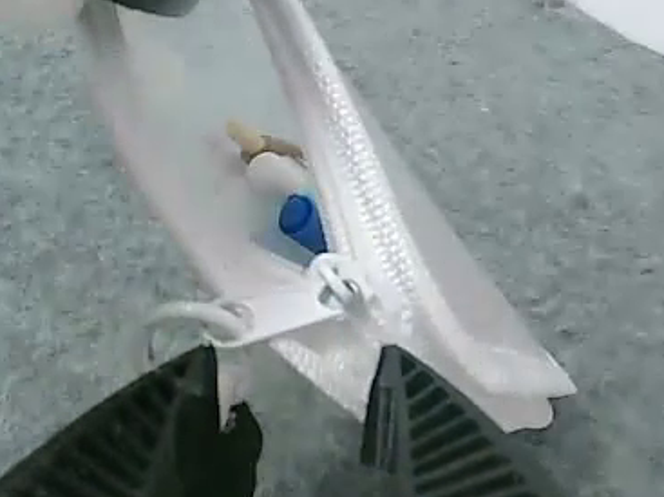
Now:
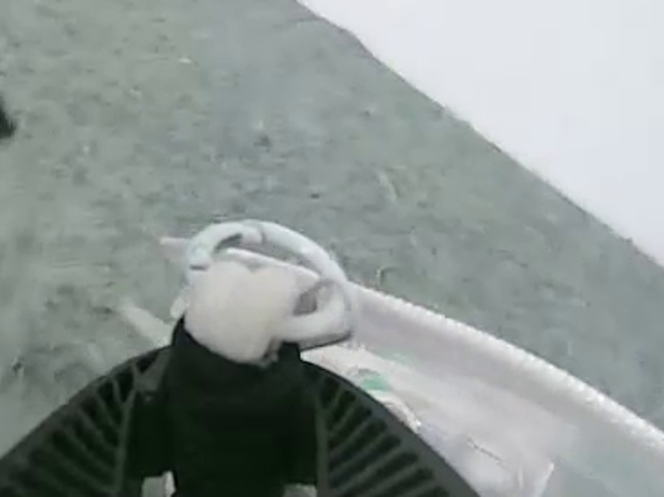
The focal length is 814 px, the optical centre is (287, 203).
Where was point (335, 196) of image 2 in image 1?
out of view
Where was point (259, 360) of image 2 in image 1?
moved
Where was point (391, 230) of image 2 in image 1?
out of view
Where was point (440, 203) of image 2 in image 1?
out of view
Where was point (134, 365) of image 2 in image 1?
on the gripper
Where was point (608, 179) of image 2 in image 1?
out of view
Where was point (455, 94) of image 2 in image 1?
out of view
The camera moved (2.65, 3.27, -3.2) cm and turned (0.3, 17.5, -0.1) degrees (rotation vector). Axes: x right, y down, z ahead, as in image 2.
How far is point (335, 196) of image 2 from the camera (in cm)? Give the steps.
Same point in image 1: out of view, so can't triangulate
Depth by eye ~ 39.4 cm
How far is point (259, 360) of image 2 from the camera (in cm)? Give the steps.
Same point in image 1: it moved, so can't triangulate
Depth by eye ~ 11.5 cm
